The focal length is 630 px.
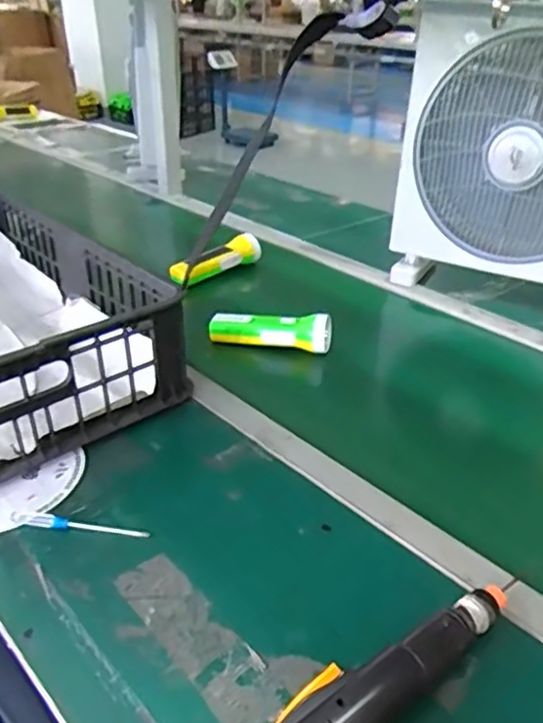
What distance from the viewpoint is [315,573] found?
54.6 cm

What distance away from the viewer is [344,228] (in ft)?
4.685

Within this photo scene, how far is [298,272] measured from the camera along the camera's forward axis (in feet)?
3.846

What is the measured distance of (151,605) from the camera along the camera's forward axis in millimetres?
517

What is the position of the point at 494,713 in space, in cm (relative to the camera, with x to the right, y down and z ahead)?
(16.0, 25.3, 43.4)

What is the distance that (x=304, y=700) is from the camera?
40.3 centimetres

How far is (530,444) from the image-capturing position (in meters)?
1.056

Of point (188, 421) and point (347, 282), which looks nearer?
point (188, 421)

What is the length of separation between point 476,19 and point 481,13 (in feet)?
0.034

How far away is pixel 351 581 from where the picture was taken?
1.747 ft

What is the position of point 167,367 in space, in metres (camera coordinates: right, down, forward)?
(-0.122, 0.007, 0.746)

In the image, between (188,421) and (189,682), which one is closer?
(189,682)

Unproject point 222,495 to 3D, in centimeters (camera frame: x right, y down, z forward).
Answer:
(-4.9, 13.5, 63.1)

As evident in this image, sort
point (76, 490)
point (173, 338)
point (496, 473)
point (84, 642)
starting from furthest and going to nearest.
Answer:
point (496, 473), point (173, 338), point (76, 490), point (84, 642)

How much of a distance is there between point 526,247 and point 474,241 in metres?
0.084

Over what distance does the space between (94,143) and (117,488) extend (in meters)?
1.912

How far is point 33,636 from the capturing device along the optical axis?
495mm

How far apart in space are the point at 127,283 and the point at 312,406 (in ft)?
1.808

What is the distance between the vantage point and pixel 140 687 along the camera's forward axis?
0.457 meters

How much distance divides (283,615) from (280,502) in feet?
0.417

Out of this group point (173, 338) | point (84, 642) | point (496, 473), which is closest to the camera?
point (84, 642)

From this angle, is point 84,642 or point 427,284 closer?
point 84,642

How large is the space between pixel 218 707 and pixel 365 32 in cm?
45.7
